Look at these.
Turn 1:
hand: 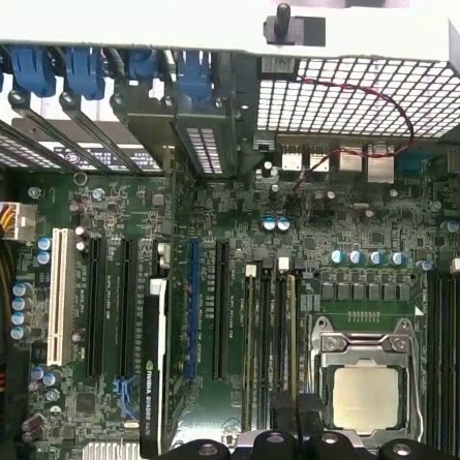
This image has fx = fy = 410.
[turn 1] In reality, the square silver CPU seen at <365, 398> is 1.8 inches wide.
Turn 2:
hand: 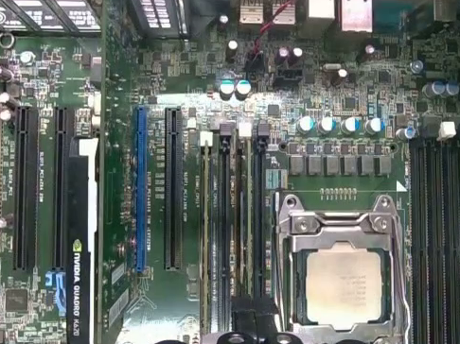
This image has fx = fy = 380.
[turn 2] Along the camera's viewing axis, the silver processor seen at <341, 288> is 8.2 inches out.
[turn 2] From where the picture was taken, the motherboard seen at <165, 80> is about 8.5 inches away.
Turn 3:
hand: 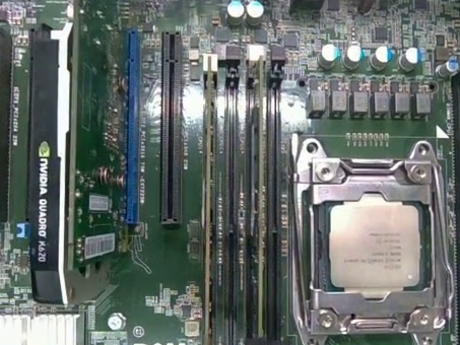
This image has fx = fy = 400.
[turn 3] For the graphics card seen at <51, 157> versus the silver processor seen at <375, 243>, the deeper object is the silver processor.
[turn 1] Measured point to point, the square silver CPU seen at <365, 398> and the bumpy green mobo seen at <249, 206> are 5.8 inches apart.
